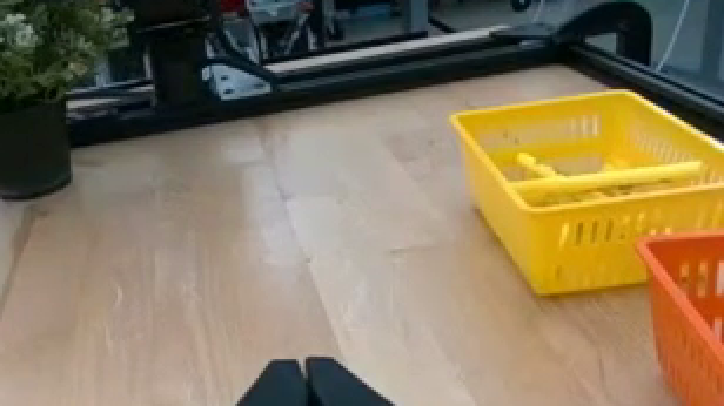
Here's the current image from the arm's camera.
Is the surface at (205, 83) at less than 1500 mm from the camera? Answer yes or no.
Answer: yes
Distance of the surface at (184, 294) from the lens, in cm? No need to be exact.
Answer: Roughly 43 cm.
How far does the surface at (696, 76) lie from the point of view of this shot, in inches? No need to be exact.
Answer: It's about 129 in away.
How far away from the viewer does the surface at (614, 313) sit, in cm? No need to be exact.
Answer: It's 39 cm away.
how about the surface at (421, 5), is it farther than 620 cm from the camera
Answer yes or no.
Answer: no
